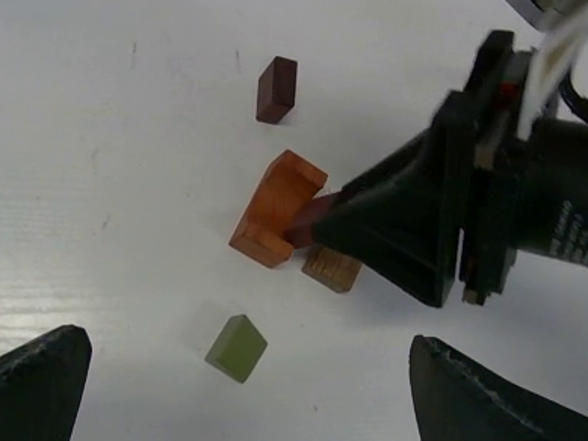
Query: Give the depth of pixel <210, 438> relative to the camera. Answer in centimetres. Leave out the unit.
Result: 32.2
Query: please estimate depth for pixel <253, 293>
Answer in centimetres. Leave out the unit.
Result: 35.1
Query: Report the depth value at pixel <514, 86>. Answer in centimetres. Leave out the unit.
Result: 23.6
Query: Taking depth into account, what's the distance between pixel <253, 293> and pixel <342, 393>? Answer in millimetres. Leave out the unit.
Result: 83
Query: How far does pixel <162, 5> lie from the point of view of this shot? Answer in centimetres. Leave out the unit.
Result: 37.0
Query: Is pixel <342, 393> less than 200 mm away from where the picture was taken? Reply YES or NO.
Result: NO
